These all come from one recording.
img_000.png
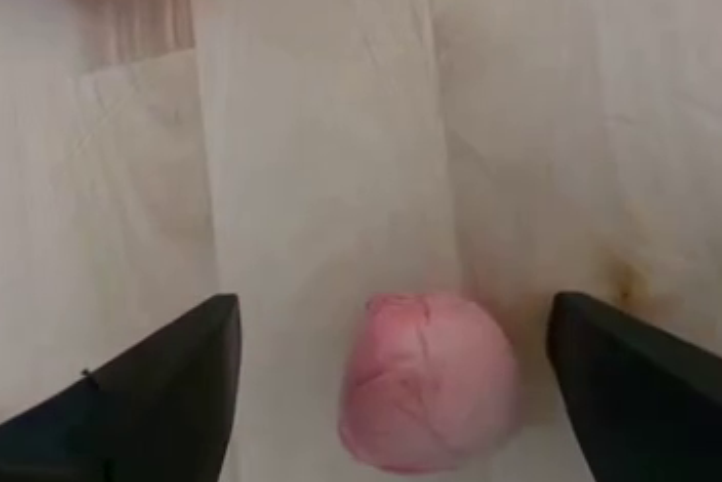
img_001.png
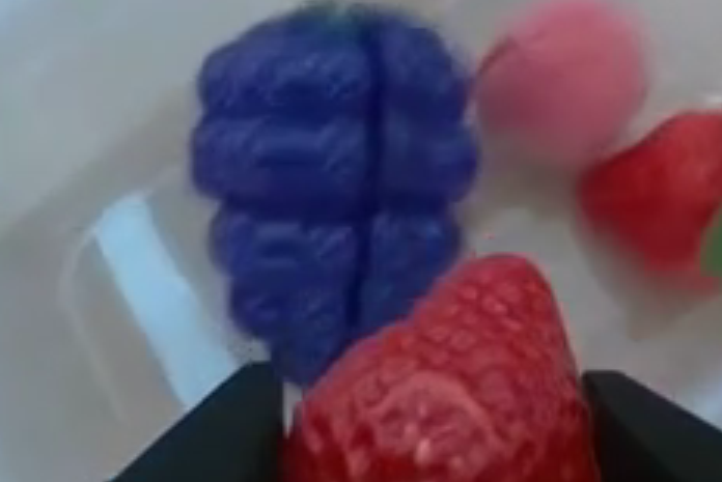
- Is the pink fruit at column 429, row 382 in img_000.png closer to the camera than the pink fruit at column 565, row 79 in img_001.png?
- Yes
